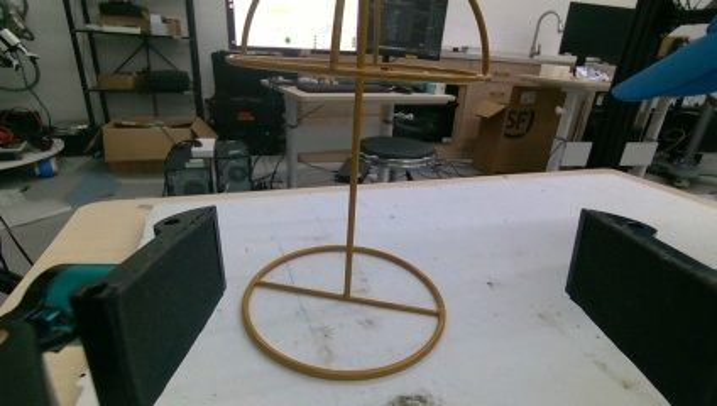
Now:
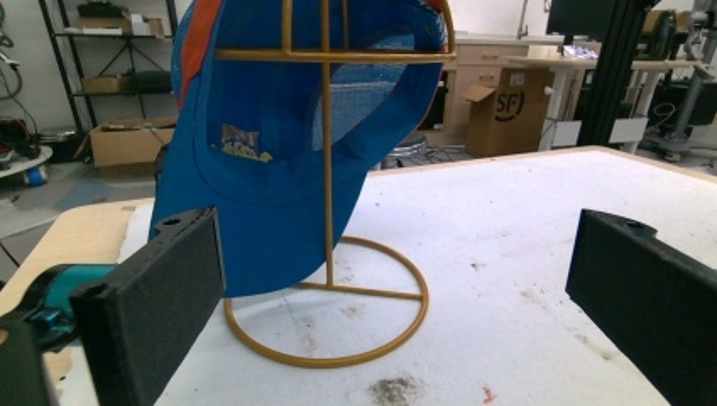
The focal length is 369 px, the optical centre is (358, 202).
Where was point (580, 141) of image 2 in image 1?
[591, 162]
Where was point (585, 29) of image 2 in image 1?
[599, 51]
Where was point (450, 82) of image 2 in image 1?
[461, 96]
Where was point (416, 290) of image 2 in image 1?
[433, 305]
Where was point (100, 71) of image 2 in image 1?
[116, 68]
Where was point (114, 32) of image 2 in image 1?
[132, 31]
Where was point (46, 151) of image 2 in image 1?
[58, 144]
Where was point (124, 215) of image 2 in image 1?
[141, 213]
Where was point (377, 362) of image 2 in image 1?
[396, 378]
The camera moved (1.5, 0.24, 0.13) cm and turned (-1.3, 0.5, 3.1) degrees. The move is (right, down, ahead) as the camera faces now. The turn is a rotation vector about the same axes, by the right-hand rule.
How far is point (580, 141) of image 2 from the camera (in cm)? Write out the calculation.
Match in image 1: (591, 162)
Lens distortion: small
Corrected for the turn = (591, 162) rotated by (1.3, -0.5, -3.1) degrees = (585, 141)
Parallax in x = 585 - 580 = 5 px, too small to triangulate
Depth ≈ 144.3 cm
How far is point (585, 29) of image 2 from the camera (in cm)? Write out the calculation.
Match in image 1: (599, 51)
Lens distortion: small
Corrected for the turn = (599, 51) rotated by (1.3, -0.5, -3.1) degrees = (588, 29)
Parallax in x = 588 - 585 = 3 px, too small to triangulate
Depth ≈ 259.3 cm
